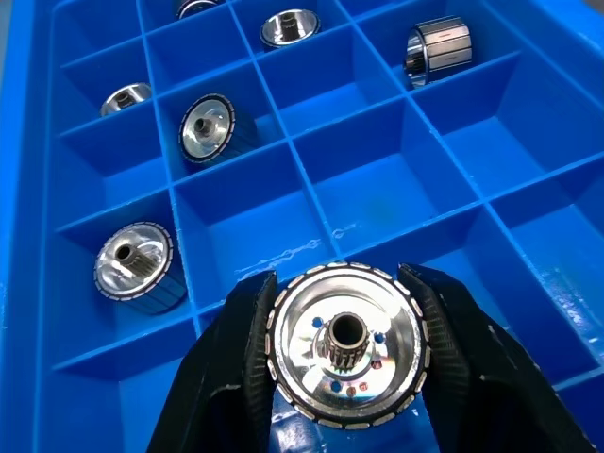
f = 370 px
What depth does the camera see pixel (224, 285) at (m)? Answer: Roughly 0.165 m from the viewpoint.
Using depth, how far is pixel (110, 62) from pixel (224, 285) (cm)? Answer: 15.0 cm
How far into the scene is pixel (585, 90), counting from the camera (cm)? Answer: About 13.1 cm from the camera.
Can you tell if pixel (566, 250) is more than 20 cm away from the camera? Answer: No
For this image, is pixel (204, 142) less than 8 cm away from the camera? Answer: No
